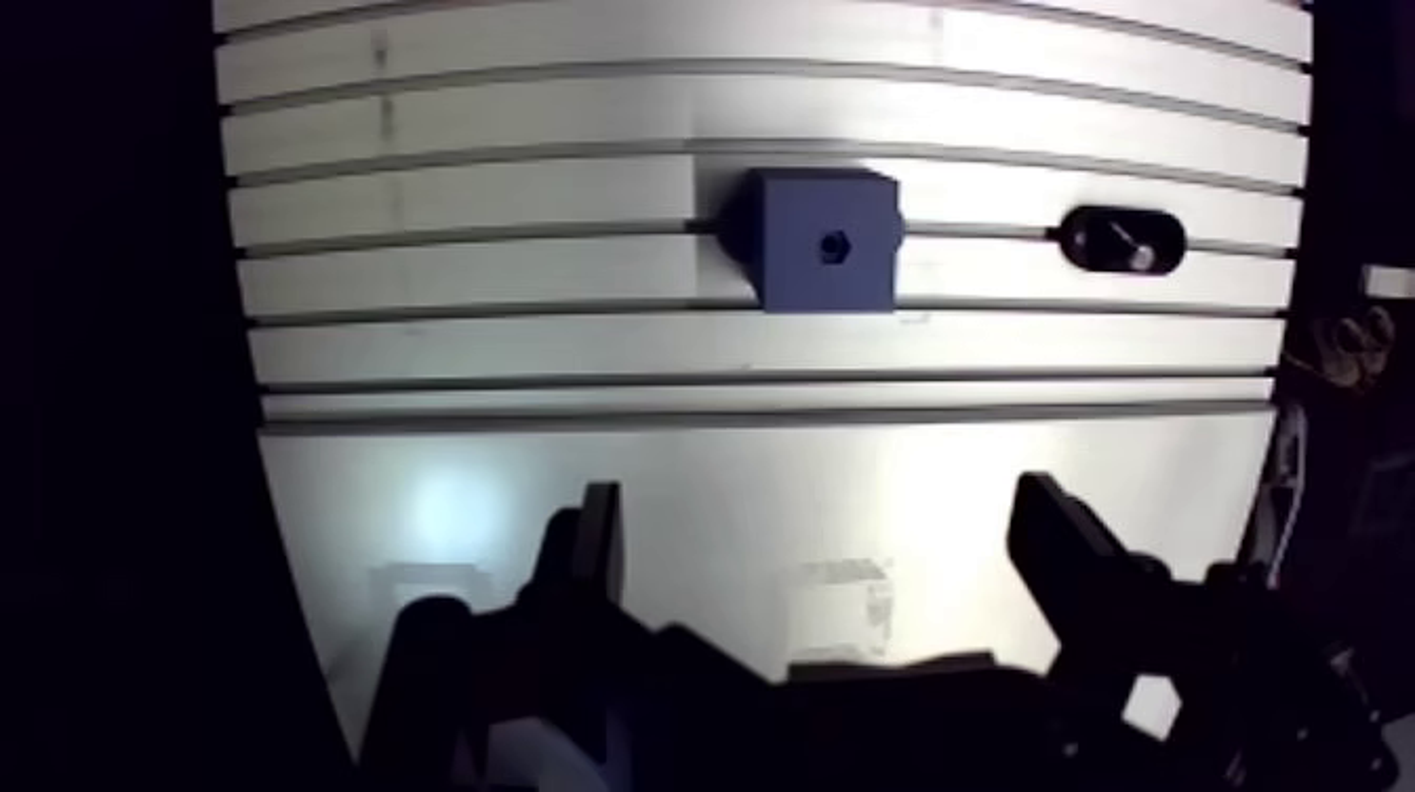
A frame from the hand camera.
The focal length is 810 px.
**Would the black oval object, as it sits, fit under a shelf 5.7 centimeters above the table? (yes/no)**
yes

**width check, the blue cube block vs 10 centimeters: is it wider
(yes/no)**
no

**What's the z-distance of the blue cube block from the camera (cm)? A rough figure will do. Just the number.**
43

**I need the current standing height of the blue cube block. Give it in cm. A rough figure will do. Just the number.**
7

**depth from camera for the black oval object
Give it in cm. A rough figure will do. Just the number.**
48

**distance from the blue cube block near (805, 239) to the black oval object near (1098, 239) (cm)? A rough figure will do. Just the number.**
22

